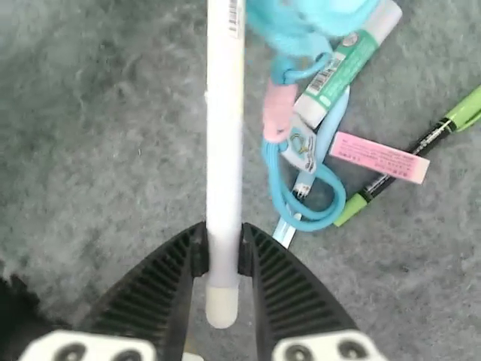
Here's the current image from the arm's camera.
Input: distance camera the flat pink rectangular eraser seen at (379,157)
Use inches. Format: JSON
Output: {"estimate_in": 8.4}
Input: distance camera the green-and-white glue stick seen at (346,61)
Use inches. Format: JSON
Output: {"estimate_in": 7.9}
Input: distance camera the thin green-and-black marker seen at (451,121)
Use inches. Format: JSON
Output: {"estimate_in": 8.8}
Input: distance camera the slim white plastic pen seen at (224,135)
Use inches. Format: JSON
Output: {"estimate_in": 4.8}
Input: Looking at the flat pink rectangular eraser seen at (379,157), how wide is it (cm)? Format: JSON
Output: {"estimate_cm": 1.7}
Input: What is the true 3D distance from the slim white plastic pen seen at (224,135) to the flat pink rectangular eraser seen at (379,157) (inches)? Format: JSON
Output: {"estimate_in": 5.1}
